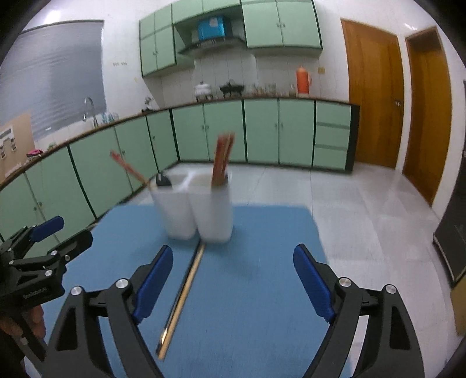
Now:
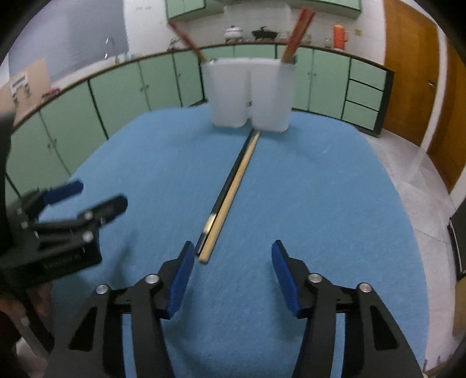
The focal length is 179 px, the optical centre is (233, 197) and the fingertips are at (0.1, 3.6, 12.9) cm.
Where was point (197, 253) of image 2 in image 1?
[157, 354]
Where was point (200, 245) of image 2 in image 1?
[158, 350]
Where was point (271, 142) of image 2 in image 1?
[214, 257]
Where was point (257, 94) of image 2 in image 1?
[198, 214]
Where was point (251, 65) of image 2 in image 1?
[189, 194]
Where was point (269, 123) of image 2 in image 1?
[212, 235]
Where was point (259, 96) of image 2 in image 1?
[200, 216]
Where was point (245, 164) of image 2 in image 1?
[187, 287]
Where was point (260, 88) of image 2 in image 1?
[199, 210]
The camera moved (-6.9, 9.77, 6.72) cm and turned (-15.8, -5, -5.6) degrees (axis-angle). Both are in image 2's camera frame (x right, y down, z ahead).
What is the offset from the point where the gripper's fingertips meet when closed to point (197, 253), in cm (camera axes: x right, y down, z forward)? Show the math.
In image 1: (157, 354)
Lens distortion: too large to triangulate
Depth by eye: about 13.5 cm
Right of the camera: about -2.8 cm
Down from the camera: about 4.5 cm
Offset = (right, down, depth) - fingertips = (-2.8, 4.5, 13.5) - (0.1, 3.6, 12.9) = (-2.9, 0.9, 0.6) cm
Would the fingertips close on that exact spot? maybe
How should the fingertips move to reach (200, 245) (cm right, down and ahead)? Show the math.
In image 1: (158, 350)
Lens distortion: too large to triangulate
Depth by eye: about 13.9 cm
Right of the camera: about -2.6 cm
Down from the camera: about 3.9 cm
Offset = (right, down, depth) - fingertips = (-2.6, 3.9, 13.9) - (0.1, 3.6, 12.9) = (-2.7, 0.3, 1.0) cm
Would the fingertips close on that exact spot? maybe
